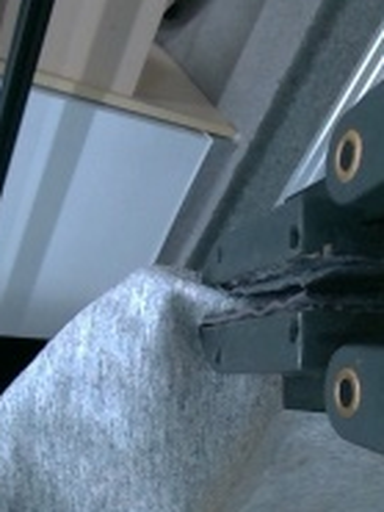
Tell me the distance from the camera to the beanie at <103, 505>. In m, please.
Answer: 0.113 metres.
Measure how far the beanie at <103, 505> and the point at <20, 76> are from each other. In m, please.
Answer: 1.018 metres.
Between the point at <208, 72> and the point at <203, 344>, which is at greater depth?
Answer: The point at <208, 72>.
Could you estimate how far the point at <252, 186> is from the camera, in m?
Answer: 1.612 metres.
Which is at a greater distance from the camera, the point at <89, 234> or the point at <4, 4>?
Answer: The point at <89, 234>.
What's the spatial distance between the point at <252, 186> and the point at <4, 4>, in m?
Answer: 0.692 metres.
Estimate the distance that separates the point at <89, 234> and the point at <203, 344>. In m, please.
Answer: 1.602 metres.
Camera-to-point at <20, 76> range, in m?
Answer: 1.041 metres.
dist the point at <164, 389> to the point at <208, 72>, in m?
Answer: 1.801 metres.
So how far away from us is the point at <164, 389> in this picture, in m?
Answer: 0.105 metres.
